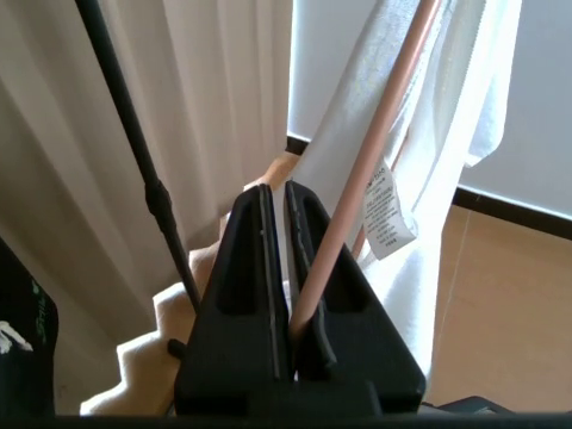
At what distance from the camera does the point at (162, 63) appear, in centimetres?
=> 75.7 centimetres
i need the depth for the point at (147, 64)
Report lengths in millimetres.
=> 727 millimetres
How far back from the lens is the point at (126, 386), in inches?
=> 44.3 inches
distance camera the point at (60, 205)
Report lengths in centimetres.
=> 70.3 centimetres
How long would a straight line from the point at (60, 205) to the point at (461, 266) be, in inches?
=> 51.3 inches
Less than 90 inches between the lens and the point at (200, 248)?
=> yes
